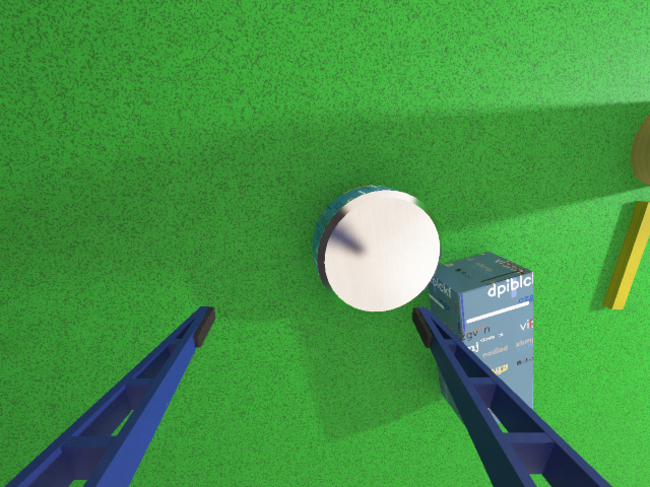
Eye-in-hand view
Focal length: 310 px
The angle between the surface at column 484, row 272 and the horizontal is 90°.
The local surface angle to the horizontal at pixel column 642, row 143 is 90°.
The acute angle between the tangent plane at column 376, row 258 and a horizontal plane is 0°.
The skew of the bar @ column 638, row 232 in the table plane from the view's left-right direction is 87°.
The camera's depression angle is 70°.
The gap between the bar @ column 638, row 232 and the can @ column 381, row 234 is 194 millimeters.
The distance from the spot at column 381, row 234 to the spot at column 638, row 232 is 241 millimeters.
